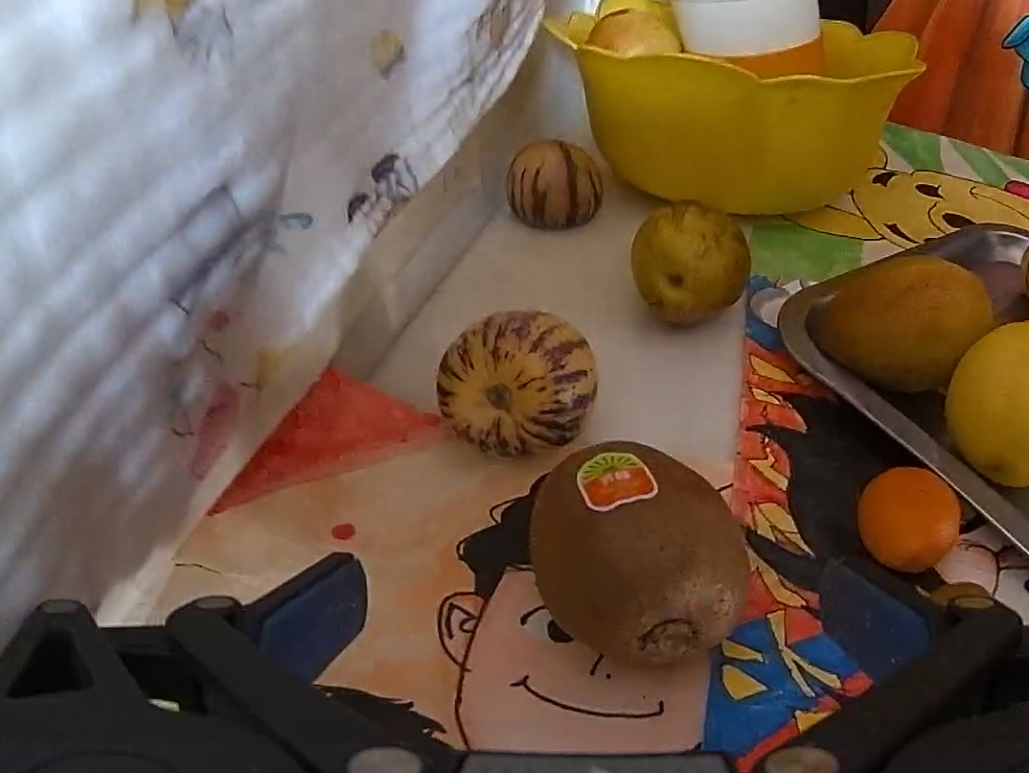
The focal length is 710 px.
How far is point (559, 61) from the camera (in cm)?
41.6
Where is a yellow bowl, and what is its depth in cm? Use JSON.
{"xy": [685, 127], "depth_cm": 33.1}
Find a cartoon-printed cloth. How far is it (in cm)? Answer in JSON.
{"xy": [169, 1], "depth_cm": 8.8}
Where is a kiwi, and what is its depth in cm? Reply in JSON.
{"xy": [637, 550], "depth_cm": 16.2}
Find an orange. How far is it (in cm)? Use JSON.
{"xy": [909, 511], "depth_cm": 19.6}
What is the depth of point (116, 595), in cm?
12.1
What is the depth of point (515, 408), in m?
0.223
